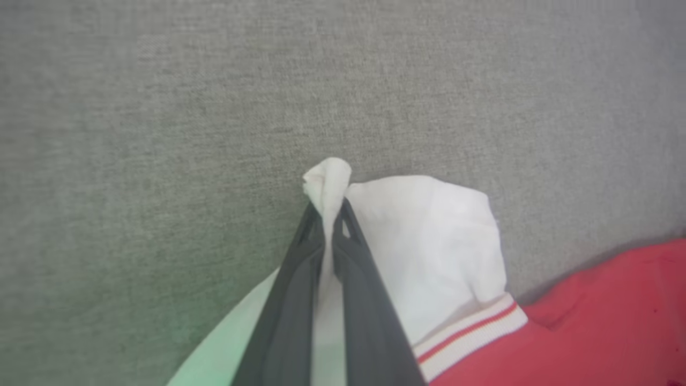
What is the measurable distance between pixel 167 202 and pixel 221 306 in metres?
0.047

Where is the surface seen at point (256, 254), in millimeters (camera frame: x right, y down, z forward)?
(-36, 30, 110)

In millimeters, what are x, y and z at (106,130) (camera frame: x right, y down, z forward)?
(-90, -20, 98)

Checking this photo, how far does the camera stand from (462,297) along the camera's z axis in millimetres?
127

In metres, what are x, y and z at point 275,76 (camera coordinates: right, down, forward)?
(-0.029, -0.047, 0.117)

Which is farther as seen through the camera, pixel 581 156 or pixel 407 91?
pixel 581 156

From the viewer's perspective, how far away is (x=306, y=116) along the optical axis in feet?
0.389

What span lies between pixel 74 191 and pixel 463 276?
0.551ft

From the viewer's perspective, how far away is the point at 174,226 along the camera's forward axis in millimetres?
102

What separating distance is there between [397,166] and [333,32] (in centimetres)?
7.2

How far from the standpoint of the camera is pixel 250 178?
11.1cm

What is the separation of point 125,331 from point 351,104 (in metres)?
0.131

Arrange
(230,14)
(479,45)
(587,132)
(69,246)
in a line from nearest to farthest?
(69,246) → (230,14) → (479,45) → (587,132)

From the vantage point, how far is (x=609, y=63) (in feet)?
0.611

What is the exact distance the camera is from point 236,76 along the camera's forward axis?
0.112 m

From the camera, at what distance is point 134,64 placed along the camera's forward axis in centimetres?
10.2

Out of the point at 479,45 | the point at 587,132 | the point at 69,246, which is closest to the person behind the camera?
the point at 69,246

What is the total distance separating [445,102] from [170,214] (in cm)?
13.9

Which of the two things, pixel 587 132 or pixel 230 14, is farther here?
pixel 587 132

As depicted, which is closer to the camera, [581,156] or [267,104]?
[267,104]

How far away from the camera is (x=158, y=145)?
0.336ft

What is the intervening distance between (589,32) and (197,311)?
300mm

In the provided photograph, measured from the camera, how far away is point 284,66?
0.118m
